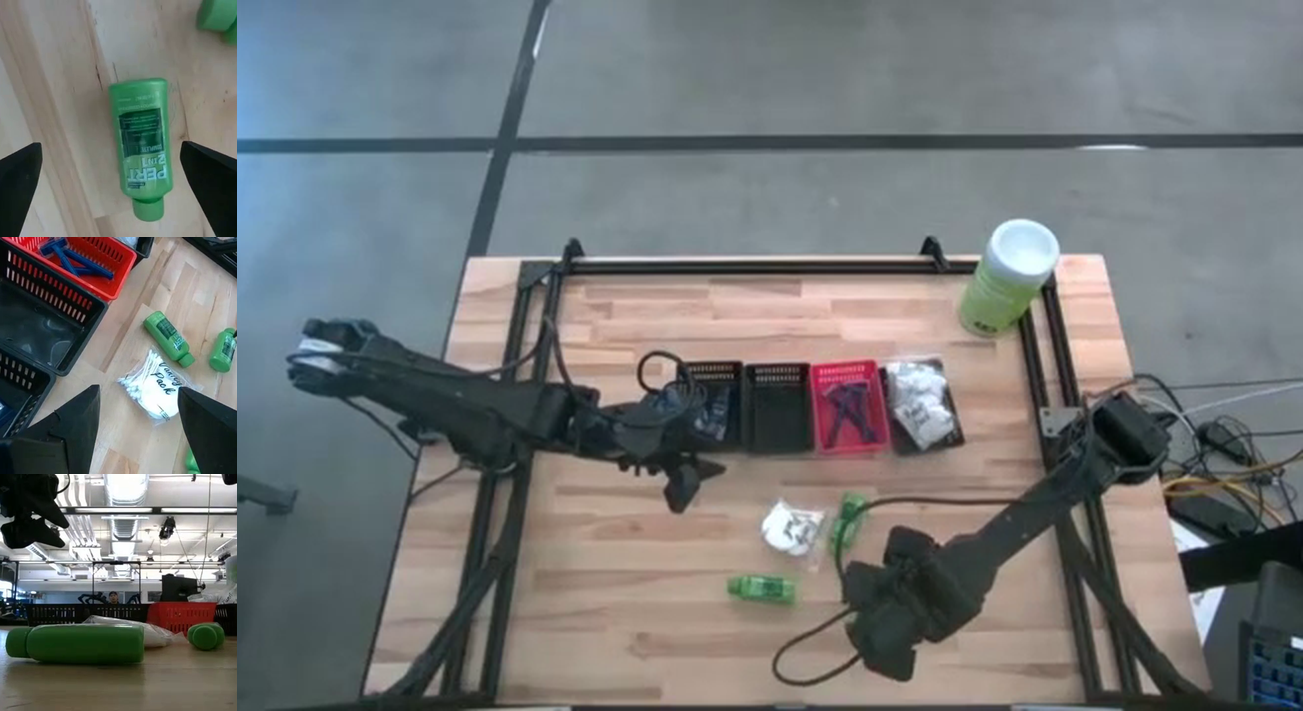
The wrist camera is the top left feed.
width of the green bottle at (142, 146):
3.2 cm
depth of the green bottle at (142, 146):
13.4 cm
